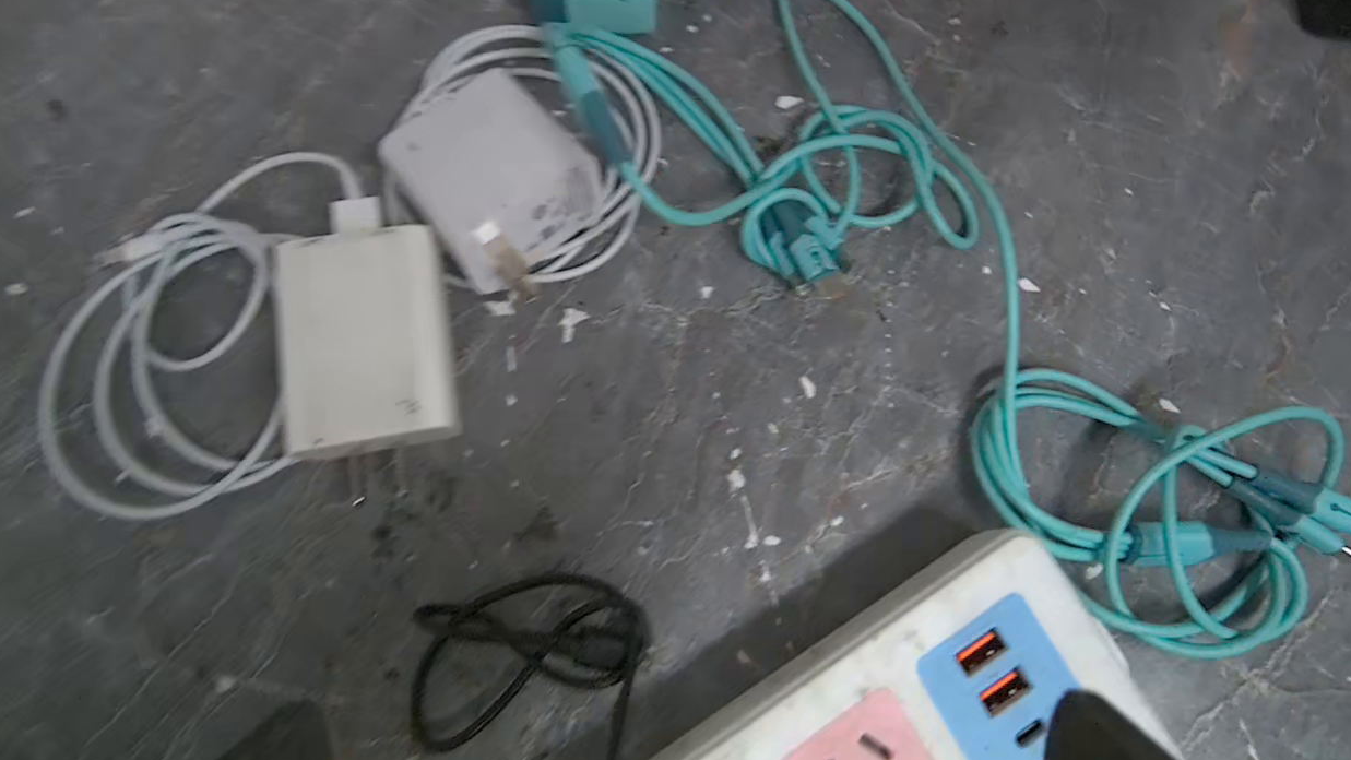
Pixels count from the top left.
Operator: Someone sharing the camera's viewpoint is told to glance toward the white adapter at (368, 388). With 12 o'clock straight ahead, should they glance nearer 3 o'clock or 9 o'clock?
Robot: 9 o'clock
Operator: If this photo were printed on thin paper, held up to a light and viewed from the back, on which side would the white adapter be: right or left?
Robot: right
